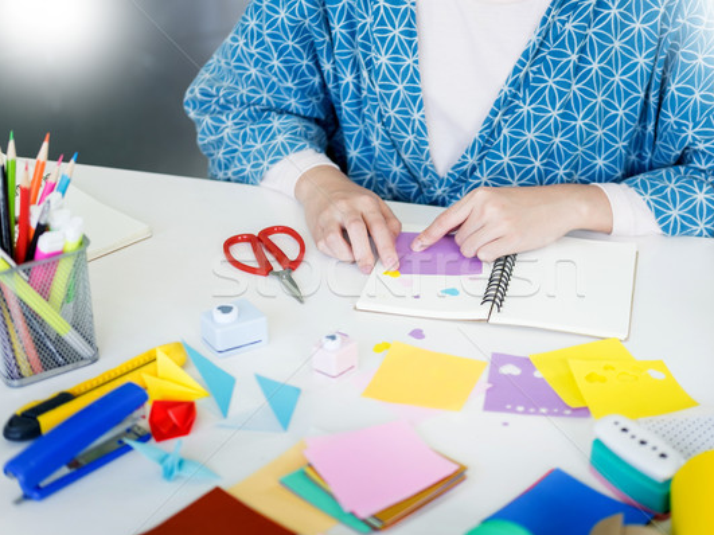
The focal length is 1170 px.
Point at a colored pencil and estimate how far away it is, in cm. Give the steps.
Location: (11, 176)
Opposite edges: (11, 132), (12, 250)
Apparent size = √((12 - 11)² + (250 - 132)²) = 118 px
Real size ≈ 10.6 cm
Depth = focal length · real size / apparent size = 1170 · 10.6 / 118 = 105.1 cm
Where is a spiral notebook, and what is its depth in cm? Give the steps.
Location: (512, 285)
Opposite edges: (367, 285), (631, 288)
Apparent size = √((631 - 367)² + (288 - 285)²) = 264 px
Real size ≈ 27.6 cm
Depth = focal length · real size / apparent size = 1170 · 27.6 / 264 = 122.3 cm
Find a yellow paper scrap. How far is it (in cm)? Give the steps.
Location: (629, 387)
Opposite edges: (574, 378), (697, 402)
Apparent size = √((697 - 574)² + (402 - 378)²) = 125 px
Real size ≈ 11.4 cm
Depth = focal length · real size / apparent size = 1170 · 11.4 / 125 = 106.7 cm
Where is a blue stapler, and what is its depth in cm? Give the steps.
Location: (78, 444)
Opposite edges: (20, 484), (147, 397)
Apparent size = √((147 - 20)² + (484 - 397)²) = 154 px
Real size ≈ 12.5 cm
Depth = focal length · real size / apparent size = 1170 · 12.5 / 154 = 95.0 cm
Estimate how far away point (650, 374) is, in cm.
108.9
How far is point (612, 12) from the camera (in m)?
1.387
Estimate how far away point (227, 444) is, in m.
0.991
